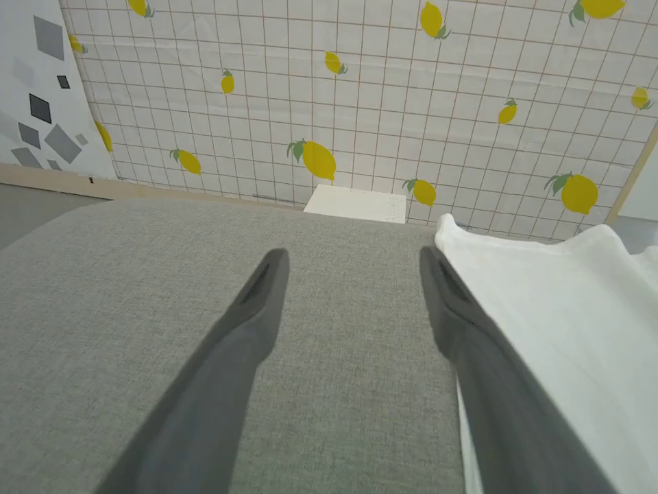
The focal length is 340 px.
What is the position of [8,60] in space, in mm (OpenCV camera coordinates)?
(-795, -460, 800)

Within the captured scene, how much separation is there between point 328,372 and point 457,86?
666 mm

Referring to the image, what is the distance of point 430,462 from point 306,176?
757mm

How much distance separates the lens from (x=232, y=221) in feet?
0.991

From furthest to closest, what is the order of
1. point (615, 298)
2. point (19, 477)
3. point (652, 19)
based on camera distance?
1. point (652, 19)
2. point (615, 298)
3. point (19, 477)

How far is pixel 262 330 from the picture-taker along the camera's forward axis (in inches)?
3.37

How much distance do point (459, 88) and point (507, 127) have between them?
13.1 centimetres

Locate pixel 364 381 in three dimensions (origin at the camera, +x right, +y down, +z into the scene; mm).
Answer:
(17, 66, 168)

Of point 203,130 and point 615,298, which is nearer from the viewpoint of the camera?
point 615,298

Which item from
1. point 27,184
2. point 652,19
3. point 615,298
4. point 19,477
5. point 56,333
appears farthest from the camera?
point 27,184

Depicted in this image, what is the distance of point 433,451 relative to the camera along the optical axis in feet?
0.464

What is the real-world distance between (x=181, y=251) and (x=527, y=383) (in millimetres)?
245

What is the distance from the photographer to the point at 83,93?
0.816 meters

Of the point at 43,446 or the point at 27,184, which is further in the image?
the point at 27,184

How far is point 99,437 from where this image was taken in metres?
0.145

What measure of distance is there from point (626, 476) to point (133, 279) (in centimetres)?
28.3

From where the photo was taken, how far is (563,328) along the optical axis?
0.199 metres

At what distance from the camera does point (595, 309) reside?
0.703ft

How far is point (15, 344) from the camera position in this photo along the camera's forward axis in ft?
0.607

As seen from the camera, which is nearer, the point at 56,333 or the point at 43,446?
the point at 43,446

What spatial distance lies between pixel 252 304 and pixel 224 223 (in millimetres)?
230

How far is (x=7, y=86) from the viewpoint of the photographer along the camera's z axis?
2.767 ft

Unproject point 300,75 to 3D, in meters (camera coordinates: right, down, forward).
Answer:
(-0.061, -0.362, 0.699)
